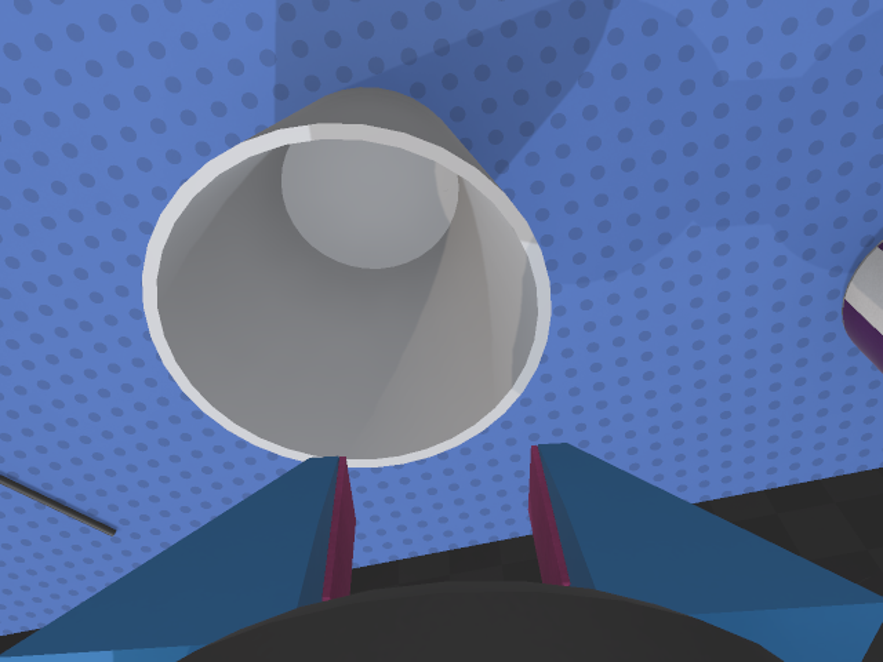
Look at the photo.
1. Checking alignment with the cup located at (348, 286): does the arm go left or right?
left
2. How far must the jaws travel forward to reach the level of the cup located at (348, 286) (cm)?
10.9
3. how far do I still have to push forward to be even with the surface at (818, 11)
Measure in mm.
121
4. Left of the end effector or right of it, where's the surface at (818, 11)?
right
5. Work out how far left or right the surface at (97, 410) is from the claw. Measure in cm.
13.3 to the left
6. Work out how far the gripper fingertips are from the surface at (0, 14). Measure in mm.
182
